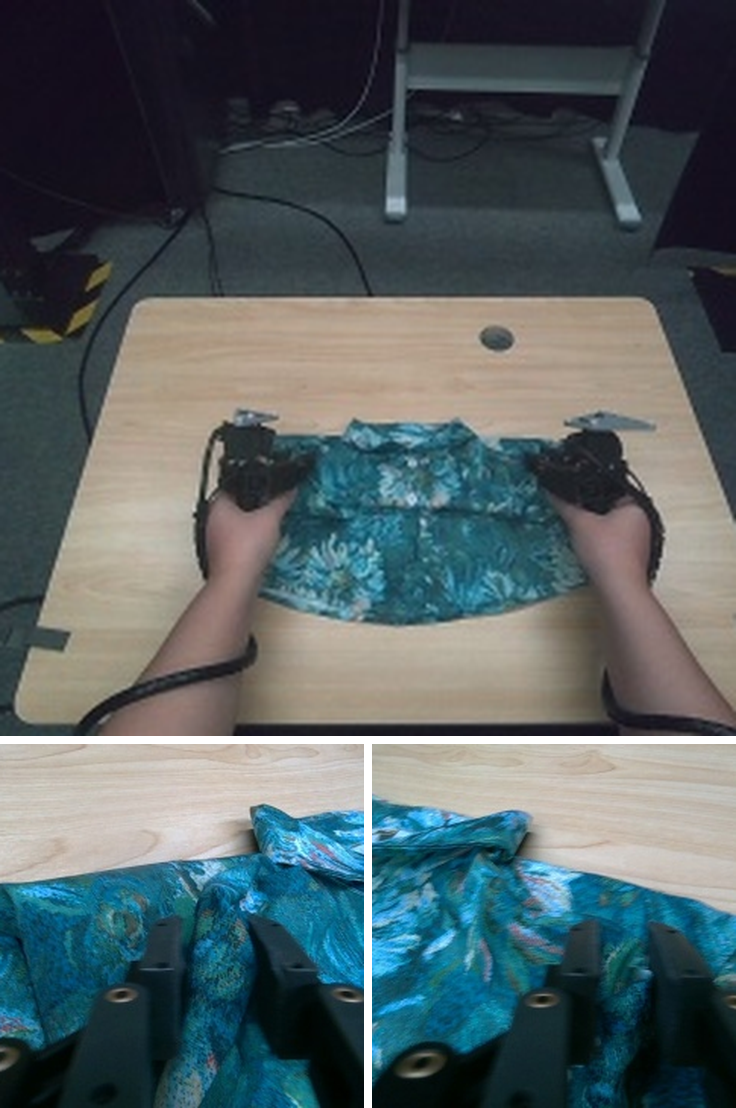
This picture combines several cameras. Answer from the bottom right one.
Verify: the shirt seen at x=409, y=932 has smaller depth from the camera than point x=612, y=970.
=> Nope
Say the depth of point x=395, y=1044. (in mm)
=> 101 mm
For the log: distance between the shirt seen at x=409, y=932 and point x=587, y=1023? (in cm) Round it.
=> 9 cm
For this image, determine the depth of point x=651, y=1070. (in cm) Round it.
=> 8 cm
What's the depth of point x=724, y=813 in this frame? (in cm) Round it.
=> 16 cm
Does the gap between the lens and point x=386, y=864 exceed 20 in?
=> Nope
